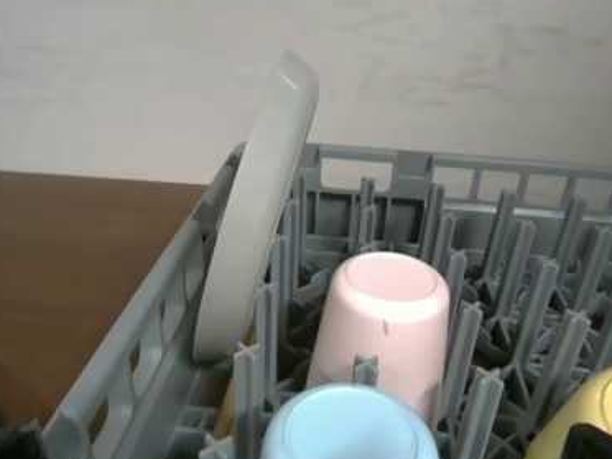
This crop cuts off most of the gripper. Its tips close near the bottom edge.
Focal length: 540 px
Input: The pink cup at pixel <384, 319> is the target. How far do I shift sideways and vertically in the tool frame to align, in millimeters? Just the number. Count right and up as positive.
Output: +36, -56
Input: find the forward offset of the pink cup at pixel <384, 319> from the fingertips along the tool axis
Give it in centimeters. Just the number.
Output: 13.3
